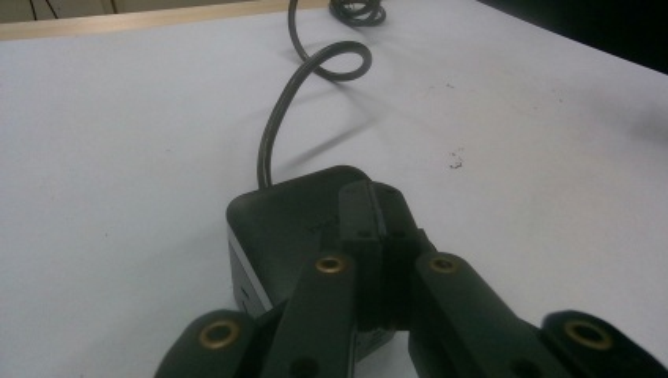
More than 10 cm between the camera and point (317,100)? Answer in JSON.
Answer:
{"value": true}
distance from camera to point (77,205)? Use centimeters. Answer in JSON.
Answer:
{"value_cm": 18.1}
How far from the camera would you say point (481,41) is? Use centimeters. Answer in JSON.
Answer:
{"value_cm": 45.1}
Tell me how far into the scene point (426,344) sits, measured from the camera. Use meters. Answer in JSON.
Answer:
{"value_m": 0.068}
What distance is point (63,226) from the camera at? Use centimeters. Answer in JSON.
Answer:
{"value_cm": 17.1}
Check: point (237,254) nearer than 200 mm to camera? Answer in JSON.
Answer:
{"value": true}
